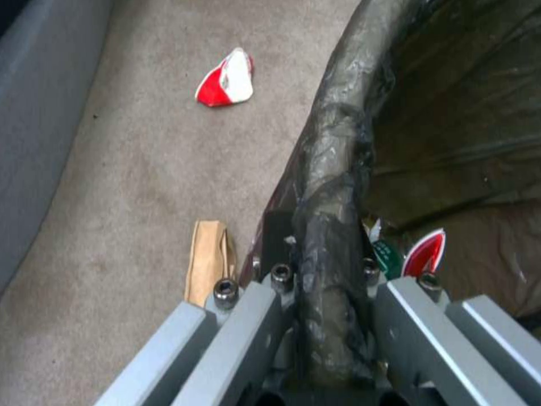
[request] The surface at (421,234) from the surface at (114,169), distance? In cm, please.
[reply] ~58.8 centimetres
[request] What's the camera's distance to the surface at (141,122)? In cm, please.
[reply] ~65.4 centimetres
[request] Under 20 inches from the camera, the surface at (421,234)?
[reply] Yes
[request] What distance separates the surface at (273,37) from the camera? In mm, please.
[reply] ~782 millimetres
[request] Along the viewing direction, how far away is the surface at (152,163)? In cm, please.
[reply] ~60.2 centimetres
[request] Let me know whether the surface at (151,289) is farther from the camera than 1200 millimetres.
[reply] No
